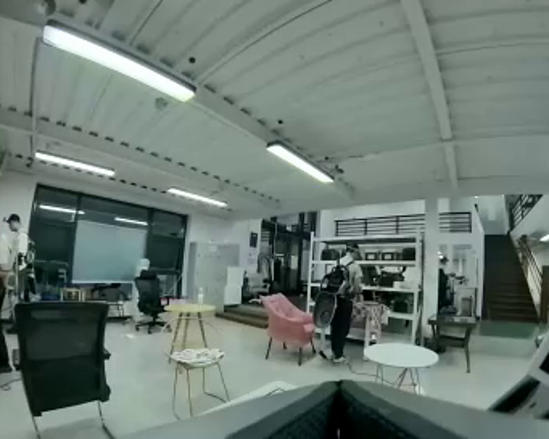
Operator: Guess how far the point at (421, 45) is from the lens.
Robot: It's roughly 130.9 centimetres from the lens.
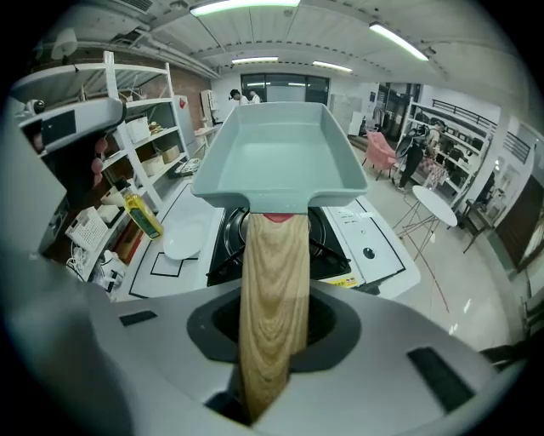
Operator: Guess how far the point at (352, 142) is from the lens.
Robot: It's roughly 425.7 centimetres from the lens.
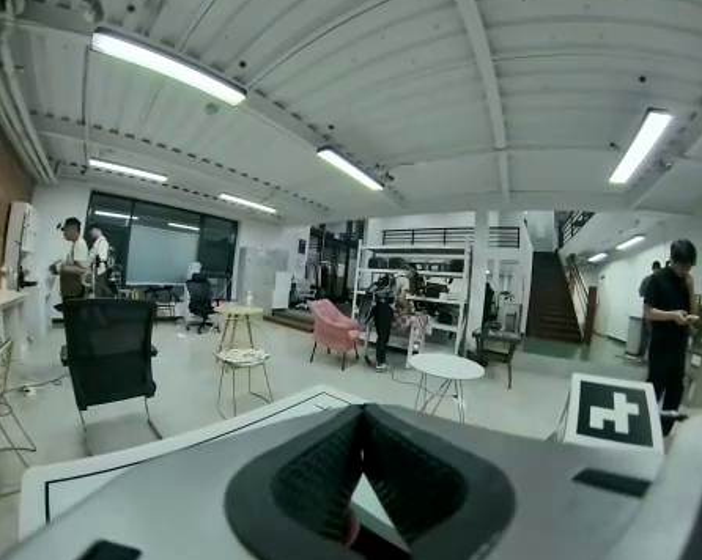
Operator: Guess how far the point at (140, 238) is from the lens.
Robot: It's roughly 417.8 centimetres from the lens.
